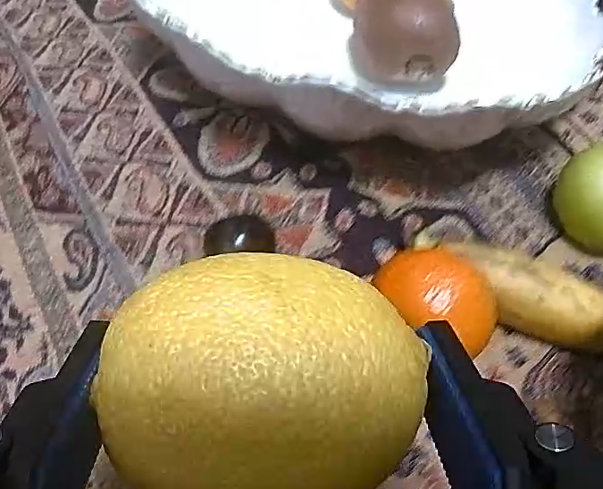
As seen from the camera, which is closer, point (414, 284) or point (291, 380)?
point (291, 380)

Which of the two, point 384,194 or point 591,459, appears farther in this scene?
point 384,194

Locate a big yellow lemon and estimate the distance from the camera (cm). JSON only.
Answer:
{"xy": [261, 390], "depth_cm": 7.6}

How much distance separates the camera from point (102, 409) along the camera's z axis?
82 mm

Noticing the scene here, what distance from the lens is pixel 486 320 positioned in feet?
0.598

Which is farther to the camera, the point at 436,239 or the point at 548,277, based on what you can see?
the point at 436,239

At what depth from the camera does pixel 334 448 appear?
7.8 cm

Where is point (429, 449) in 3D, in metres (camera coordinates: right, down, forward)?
(0.046, 0.074, 0.185)

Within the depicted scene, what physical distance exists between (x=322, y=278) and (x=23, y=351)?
15.1 centimetres

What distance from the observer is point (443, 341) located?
0.331 feet

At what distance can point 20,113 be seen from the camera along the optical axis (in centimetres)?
25.9

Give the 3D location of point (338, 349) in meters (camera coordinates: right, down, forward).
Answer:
(0.006, 0.016, 0.081)

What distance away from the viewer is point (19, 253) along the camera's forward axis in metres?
0.212

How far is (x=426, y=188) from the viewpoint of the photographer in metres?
0.255

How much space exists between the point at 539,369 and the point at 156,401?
17.5cm

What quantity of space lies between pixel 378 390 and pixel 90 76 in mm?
261

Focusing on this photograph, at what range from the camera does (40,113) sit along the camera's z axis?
0.260 m

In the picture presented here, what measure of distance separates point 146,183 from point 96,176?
0.025 meters
